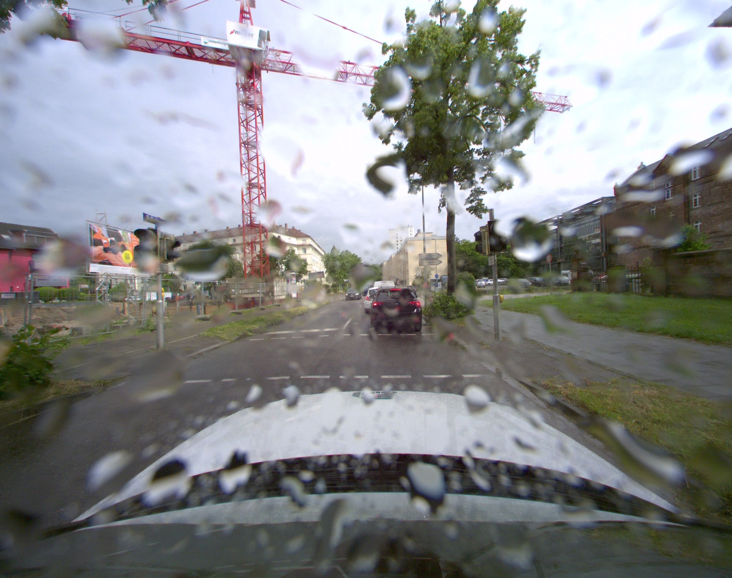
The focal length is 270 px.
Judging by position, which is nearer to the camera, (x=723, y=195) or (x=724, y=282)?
(x=724, y=282)

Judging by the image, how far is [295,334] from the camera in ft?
30.5

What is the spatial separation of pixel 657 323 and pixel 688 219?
5209 centimetres

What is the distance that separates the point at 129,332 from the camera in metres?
9.76

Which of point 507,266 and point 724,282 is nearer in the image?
point 724,282

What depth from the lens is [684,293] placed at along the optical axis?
13283 mm

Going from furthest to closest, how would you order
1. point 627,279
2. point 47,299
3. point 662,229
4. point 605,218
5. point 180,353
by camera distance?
point 605,218 > point 662,229 > point 47,299 > point 627,279 > point 180,353

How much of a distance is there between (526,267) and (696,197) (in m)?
39.2

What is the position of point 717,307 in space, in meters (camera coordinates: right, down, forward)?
(10.83, 0.63, 8.57)

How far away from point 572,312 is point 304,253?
2929 inches

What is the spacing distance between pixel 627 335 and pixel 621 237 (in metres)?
61.9

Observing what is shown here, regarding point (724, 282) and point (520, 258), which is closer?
point (724, 282)

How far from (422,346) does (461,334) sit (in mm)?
1321

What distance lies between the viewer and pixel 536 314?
34.8 feet

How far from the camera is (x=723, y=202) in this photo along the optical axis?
3586 centimetres

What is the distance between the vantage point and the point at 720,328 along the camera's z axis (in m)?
5.70

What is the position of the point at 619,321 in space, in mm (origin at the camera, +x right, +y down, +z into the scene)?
(6748, 927, 7438)

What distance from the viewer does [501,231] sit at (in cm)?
646

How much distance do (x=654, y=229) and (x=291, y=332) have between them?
62.2m

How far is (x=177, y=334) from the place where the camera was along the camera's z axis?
9287 millimetres

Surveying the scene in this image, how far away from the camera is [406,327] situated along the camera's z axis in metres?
9.03

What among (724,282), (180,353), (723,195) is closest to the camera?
(180,353)

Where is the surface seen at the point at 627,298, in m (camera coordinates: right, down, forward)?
(12.40, 0.54, 13.26)
